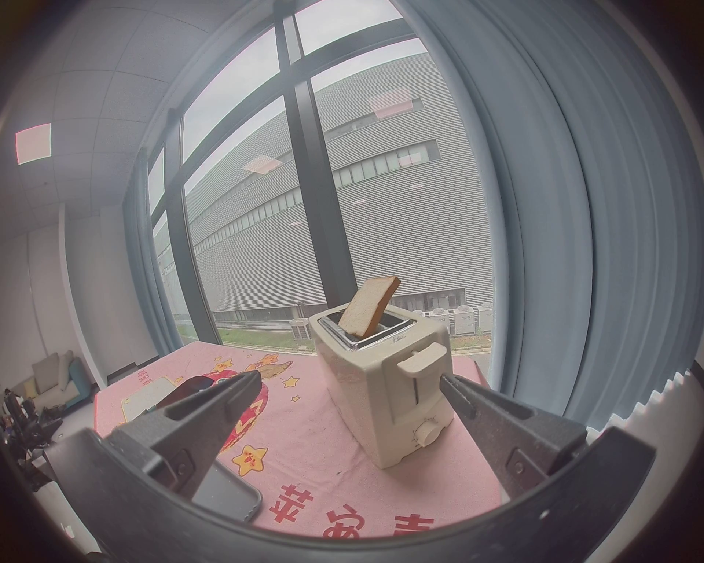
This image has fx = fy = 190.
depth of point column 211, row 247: 119.9 centimeters
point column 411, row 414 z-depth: 17.0 centimeters
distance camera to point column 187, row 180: 116.7 centimeters
